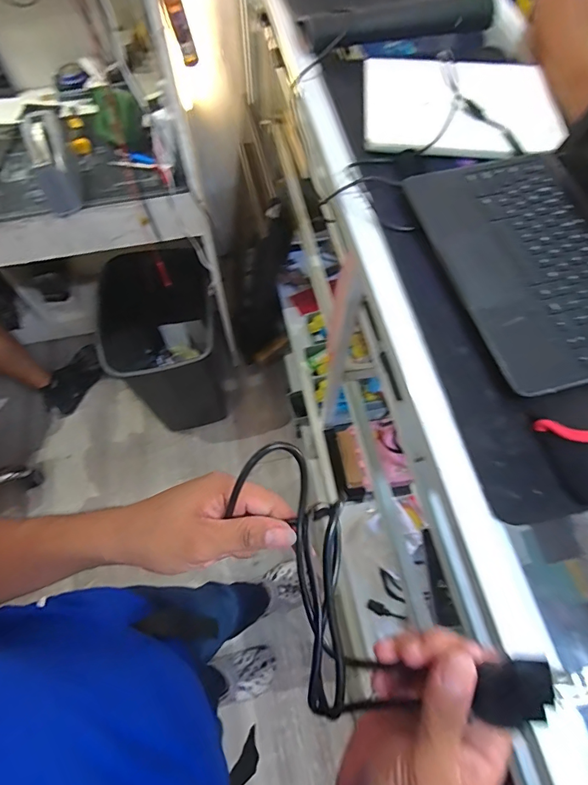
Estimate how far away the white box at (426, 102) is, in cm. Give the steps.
Edges: (363, 107), (560, 116)
Real size: about 26.5 cm
Apparent size = sqrt((560 - 363)^2 + (116 - 107)^2) = 197 px
Focal length: about 420 px
Depth = focal length * real size / apparent size = 420 * 26.5 / 197 = 56.5 cm
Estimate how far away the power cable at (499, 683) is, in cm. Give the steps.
Edges: (244, 464), (543, 722)
Real size: about 25.6 cm
Apparent size = sqrt((543 - 244)^2 + (722 - 464)^2) = 395 px
Depth = focal length * real size / apparent size = 420 * 25.6 / 395 = 27.2 cm
